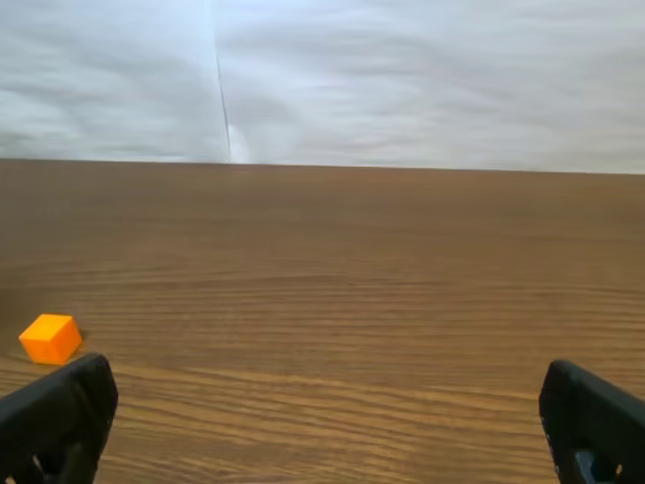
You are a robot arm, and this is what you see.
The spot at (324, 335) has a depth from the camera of 0.350 m.
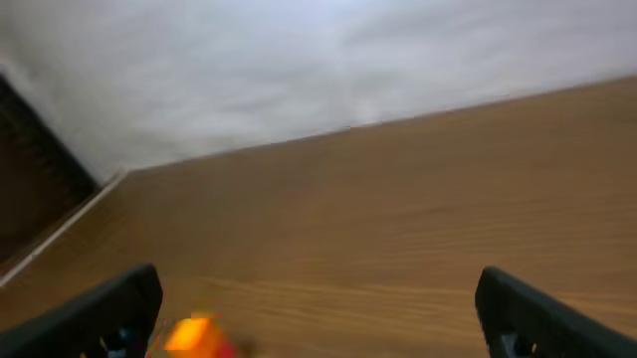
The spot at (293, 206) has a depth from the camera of 0.518 m.
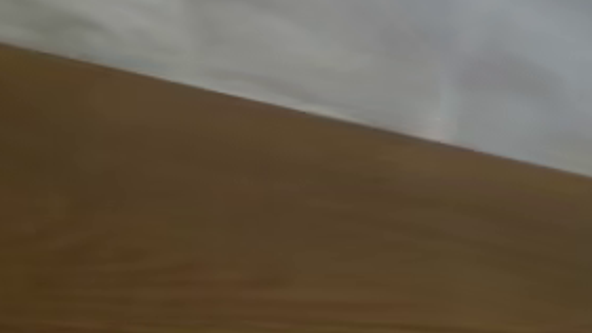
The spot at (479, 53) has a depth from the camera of 0.668 m.
